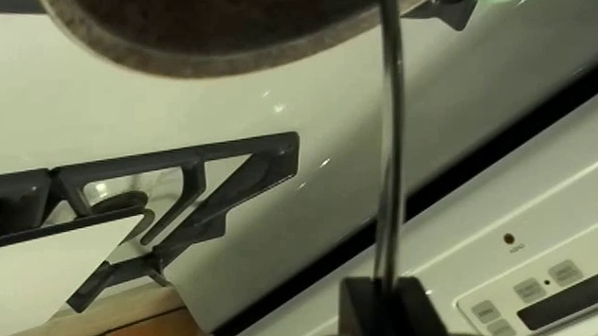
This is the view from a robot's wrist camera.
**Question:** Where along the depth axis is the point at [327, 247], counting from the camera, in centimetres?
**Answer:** It's about 63.9 cm away.

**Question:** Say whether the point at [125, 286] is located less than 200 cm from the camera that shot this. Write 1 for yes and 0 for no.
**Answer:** 1

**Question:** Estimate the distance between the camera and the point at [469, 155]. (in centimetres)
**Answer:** It's roughly 53.3 cm from the lens.

